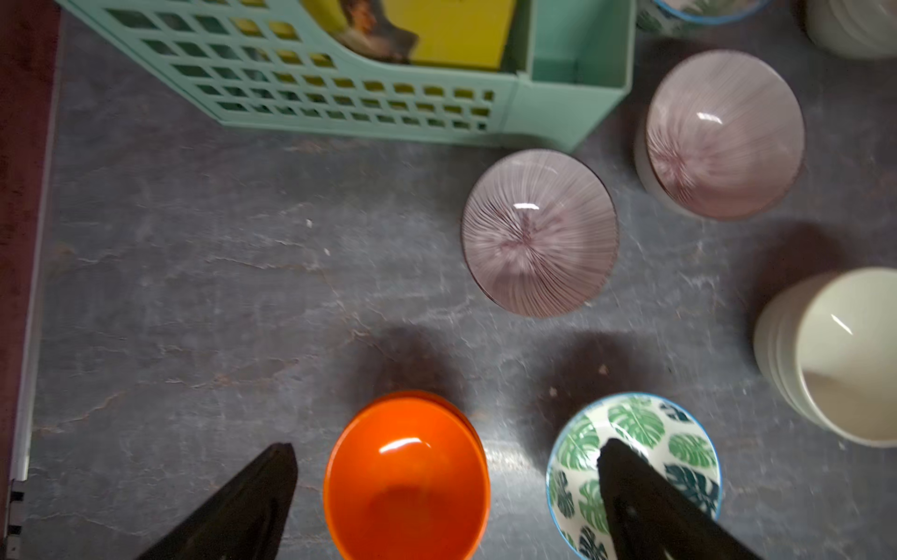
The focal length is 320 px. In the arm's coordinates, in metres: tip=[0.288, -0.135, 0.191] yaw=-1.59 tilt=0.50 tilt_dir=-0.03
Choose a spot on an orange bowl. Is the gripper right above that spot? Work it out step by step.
Orange bowl: at (406, 479)
Spot straight below the gripper: (444, 344)
Gap right in the picture ≈ -0.031 m
Gap up in the picture ≈ -0.097 m
Picture right, in the arm's axes = (cos(yaw), sin(yaw)) = (cos(-1.59), sin(-1.59)) = (-0.019, -1.000)
Picture up, in the arm's axes = (-sin(yaw), cos(yaw)) = (1.000, -0.019)
Move = gap right * picture right + gap up * picture up = -0.031 * (-0.019, -1.000) + (-0.097) * (1.000, -0.019) = (-0.096, 0.033) m
New position = tip + move = (0.288, -0.135) + (-0.096, 0.033) = (0.192, -0.102) m
Distance to move = sqrt((-0.096)^2 + 0.033^2) = 0.102 m
Lined up (within 0.02 m)? 0.102 >= 0.02, so no
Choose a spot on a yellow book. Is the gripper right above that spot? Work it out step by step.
Yellow book: at (418, 31)
Spot straight below the gripper: (444, 344)
Gap right in the picture ≈ -0.015 m
Gap up in the picture ≈ 0.192 m
Picture right, in the arm's axes = (cos(yaw), sin(yaw)) = (cos(-1.59), sin(-1.59)) = (-0.019, -1.000)
Picture up, in the arm's axes = (-sin(yaw), cos(yaw)) = (1.000, -0.019)
Move = gap right * picture right + gap up * picture up = -0.015 * (-0.019, -1.000) + 0.192 * (1.000, -0.019) = (0.192, 0.011) m
New position = tip + move = (0.288, -0.135) + (0.192, 0.011) = (0.480, -0.124) m
Distance to move = sqrt(0.192^2 + 0.011^2) = 0.192 m
Lined up (within 0.02 m)? 0.192 >= 0.02, so no
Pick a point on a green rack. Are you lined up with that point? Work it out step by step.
Green rack: at (247, 57)
Spot straight below the gripper: (444, 344)
Gap right in the picture ≈ -0.124 m
Gap up in the picture ≈ 0.185 m
Picture right, in the arm's axes = (cos(yaw), sin(yaw)) = (cos(-1.59), sin(-1.59)) = (-0.019, -1.000)
Picture up, in the arm's axes = (-sin(yaw), cos(yaw)) = (1.000, -0.019)
Move = gap right * picture right + gap up * picture up = -0.124 * (-0.019, -1.000) + 0.185 * (1.000, -0.019) = (0.187, 0.120) m
New position = tip + move = (0.288, -0.135) + (0.187, 0.120) = (0.475, -0.015) m
Distance to move = sqrt(0.187^2 + 0.120^2) = 0.222 m
Lined up (within 0.02 m)? 0.222 >= 0.02, so no
